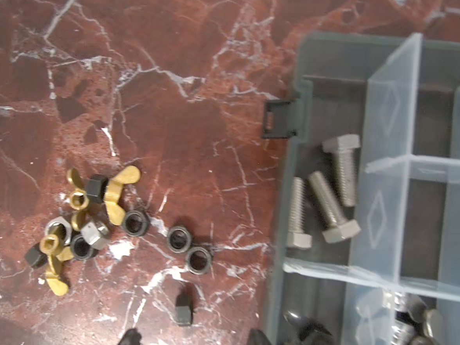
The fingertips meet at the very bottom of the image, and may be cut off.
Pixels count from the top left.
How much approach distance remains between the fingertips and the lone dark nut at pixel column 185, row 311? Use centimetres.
7.9 centimetres
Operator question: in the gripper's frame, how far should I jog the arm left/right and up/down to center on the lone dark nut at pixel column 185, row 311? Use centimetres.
0.7 centimetres to the left, 8.0 centimetres down
